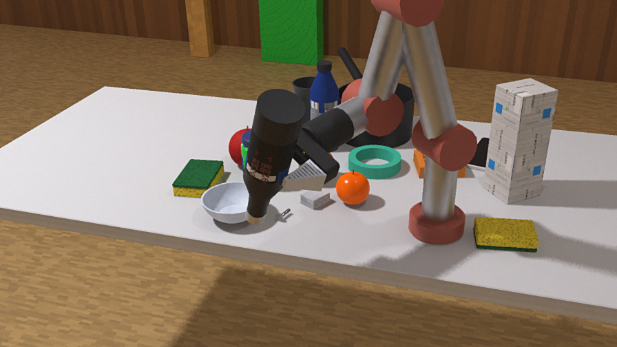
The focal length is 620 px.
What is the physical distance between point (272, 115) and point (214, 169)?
0.47 metres

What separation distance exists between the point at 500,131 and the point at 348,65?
1.631 ft

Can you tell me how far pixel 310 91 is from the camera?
1265mm

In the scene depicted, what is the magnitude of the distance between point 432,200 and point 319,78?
0.39 meters

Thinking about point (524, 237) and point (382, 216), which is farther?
point (382, 216)

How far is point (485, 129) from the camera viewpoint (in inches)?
55.02

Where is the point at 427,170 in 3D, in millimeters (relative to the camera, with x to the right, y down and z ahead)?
(185, -5, 975)

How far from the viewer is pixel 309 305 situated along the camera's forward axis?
81.50 inches

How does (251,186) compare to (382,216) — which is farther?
(382,216)

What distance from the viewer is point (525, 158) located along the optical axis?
107.7 centimetres

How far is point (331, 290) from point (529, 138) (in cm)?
120.8

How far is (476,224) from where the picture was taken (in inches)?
39.88

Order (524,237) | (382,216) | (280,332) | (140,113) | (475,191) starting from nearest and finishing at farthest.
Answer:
(524,237)
(382,216)
(475,191)
(140,113)
(280,332)

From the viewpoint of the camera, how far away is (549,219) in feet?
3.49

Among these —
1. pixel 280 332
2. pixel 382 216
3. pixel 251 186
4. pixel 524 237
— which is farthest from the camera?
pixel 280 332

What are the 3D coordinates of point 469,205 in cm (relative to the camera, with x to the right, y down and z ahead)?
(28.7, 5.7, 110.8)

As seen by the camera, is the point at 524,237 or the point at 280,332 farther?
the point at 280,332

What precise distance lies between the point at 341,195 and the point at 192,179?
0.930ft

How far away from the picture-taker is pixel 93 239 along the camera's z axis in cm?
244.4

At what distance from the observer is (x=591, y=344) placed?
6.183 ft

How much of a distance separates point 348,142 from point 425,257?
42.2 cm

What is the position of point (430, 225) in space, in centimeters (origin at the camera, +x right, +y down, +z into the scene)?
(19.3, 8.3, 99.1)

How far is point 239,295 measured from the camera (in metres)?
2.12
